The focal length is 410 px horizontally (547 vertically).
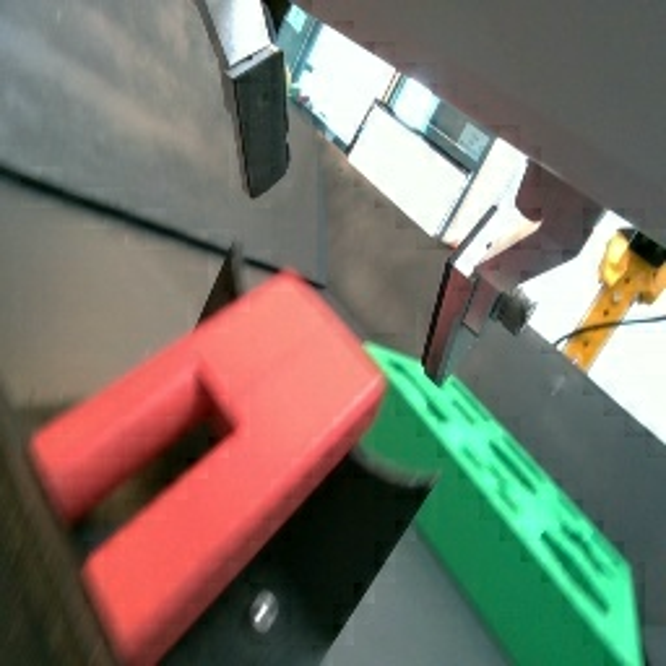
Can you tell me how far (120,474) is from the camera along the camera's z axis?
126 millimetres

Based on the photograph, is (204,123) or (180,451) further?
(204,123)

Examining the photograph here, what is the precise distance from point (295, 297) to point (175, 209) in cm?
26.3

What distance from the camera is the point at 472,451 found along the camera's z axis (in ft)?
1.040

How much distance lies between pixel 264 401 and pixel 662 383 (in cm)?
269.6

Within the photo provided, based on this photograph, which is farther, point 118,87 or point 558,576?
point 118,87

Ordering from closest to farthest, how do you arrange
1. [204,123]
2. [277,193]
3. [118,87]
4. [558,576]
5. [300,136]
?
[558,576], [118,87], [204,123], [277,193], [300,136]

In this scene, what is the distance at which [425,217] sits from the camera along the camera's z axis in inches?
92.67

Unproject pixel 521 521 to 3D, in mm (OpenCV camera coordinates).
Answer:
(133, 96, 274)

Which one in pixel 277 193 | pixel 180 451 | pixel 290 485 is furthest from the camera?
pixel 277 193

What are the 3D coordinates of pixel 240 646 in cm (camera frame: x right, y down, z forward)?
(-2.9, 8.0, 13.8)

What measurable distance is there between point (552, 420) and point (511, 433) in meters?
0.051

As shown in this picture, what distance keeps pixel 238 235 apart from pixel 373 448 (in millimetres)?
247

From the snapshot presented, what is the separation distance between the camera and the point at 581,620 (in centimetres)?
23.2

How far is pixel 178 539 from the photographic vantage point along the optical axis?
10.9 cm

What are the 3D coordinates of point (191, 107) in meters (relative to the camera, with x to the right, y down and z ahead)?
(-0.139, -0.174, 0.416)

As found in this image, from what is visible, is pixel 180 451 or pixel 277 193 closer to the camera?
pixel 180 451

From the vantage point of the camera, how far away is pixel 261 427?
0.428 ft

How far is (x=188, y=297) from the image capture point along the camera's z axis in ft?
1.033

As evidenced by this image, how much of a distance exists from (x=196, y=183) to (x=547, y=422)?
46.8cm

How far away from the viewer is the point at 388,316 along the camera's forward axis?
0.599m

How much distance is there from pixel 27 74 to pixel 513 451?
0.483 m

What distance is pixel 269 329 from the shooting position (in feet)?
0.502
